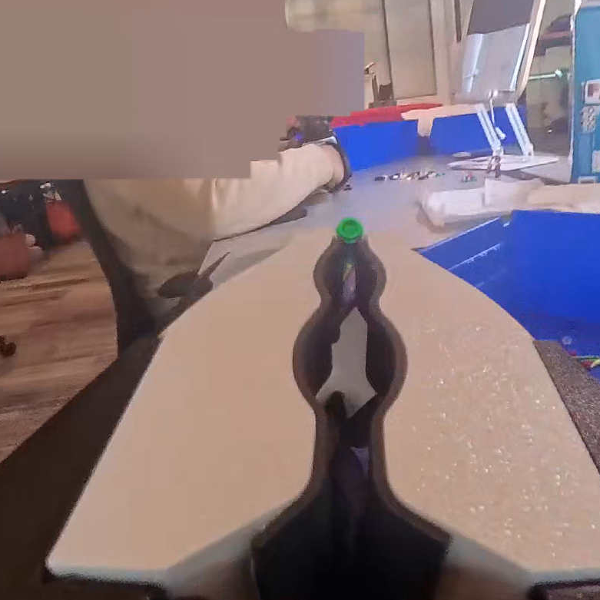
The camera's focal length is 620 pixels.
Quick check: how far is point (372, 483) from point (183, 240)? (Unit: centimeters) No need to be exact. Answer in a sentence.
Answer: It comes to 96 cm.
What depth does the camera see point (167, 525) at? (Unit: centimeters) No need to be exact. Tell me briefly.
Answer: Somewhere near 7 cm.
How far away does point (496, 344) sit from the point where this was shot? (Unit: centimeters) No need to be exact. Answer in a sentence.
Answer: I'd say 9 cm.
